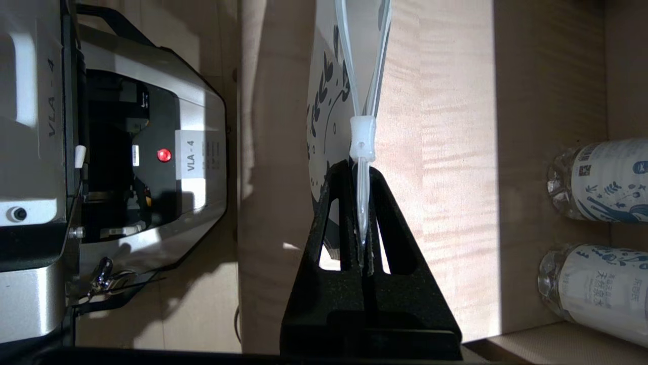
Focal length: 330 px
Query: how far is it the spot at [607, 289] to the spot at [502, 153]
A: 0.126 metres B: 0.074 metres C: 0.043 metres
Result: A
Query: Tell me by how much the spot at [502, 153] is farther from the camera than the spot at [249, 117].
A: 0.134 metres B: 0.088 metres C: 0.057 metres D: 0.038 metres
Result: C
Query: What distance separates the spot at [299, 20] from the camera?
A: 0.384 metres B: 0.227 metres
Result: B
